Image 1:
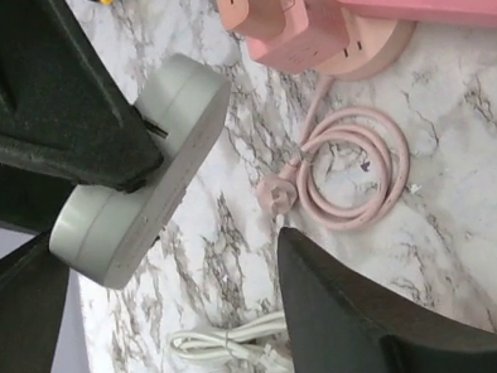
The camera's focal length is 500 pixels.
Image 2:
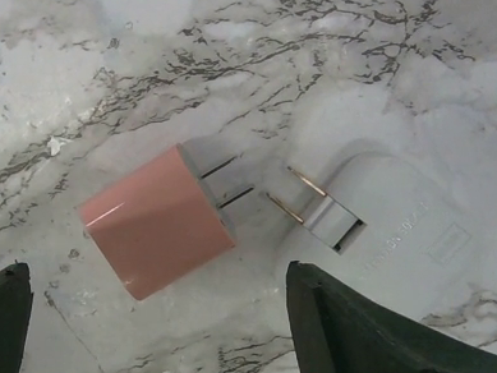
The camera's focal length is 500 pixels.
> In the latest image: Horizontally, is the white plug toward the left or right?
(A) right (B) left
(A)
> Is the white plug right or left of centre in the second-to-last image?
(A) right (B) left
(B)
